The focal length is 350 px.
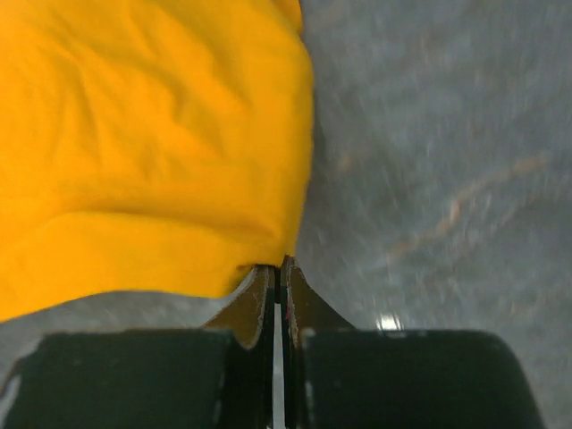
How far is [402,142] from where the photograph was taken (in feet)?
1.14

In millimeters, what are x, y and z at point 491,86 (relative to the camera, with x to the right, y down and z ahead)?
(204, -127, 341)

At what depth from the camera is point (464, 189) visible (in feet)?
1.07

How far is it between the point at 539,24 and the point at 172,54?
356 millimetres

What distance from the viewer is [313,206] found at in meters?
0.35

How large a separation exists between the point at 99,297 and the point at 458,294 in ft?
1.19

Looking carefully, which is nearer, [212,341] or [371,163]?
[212,341]

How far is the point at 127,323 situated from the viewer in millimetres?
363

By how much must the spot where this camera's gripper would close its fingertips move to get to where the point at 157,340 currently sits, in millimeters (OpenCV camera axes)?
(-10, -9, -115)

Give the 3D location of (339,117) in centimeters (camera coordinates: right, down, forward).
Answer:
(5.7, -10.2, 36.6)

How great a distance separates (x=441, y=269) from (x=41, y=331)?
422 mm

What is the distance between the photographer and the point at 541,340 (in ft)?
0.94

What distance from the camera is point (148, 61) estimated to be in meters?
0.29

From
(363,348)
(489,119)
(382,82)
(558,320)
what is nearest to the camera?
(363,348)

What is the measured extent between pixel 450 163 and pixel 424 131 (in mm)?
40

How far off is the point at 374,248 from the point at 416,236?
0.04 m

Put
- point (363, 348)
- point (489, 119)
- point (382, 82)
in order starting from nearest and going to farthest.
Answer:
point (363, 348) → point (489, 119) → point (382, 82)

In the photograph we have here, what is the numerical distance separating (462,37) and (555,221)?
0.671 feet

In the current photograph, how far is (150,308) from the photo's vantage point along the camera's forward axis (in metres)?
0.36

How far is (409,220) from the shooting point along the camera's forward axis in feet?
1.08

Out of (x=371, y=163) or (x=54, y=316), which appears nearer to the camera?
(x=371, y=163)

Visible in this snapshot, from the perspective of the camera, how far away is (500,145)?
0.33 meters

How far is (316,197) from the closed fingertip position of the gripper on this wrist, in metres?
0.21

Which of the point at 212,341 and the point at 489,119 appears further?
the point at 489,119

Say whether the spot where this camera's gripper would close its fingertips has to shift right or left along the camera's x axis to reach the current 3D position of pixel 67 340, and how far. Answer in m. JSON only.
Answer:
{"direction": "left", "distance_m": 0.019}

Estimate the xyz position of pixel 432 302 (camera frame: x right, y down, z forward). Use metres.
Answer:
(0.132, 0.078, 0.310)

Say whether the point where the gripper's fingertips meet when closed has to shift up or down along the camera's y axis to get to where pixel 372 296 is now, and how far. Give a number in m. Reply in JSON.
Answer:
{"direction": "down", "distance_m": 0.054}
